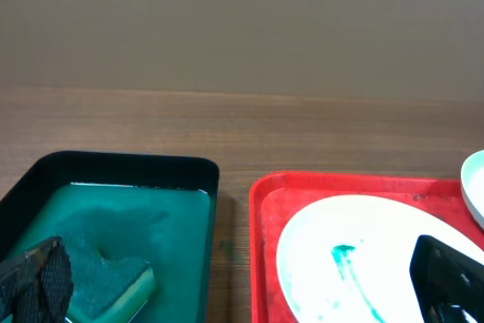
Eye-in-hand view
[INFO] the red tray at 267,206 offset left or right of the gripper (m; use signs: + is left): -0.026
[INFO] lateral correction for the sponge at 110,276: left
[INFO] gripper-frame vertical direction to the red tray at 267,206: down
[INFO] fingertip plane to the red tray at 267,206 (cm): 21.8
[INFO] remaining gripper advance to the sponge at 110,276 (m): 0.102
